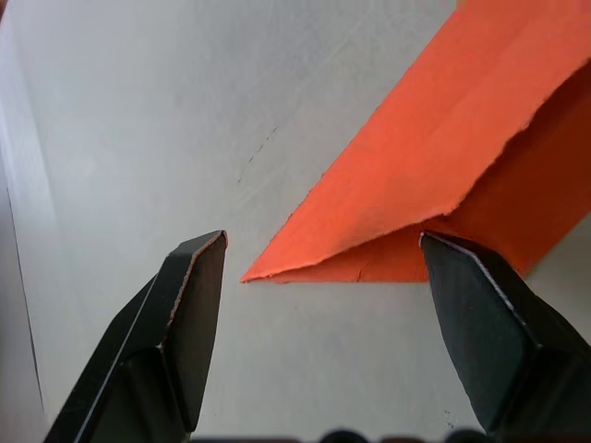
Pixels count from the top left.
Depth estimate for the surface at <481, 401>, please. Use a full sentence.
From the viewpoint of this photo, the surface at <481, 401> is 7.0 cm away.
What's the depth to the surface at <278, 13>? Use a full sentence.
From where the picture was taken, the surface at <278, 13> is about 17.1 cm away.
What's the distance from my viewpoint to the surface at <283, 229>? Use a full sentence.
From the viewpoint of this photo, the surface at <283, 229> is 14.7 cm away.
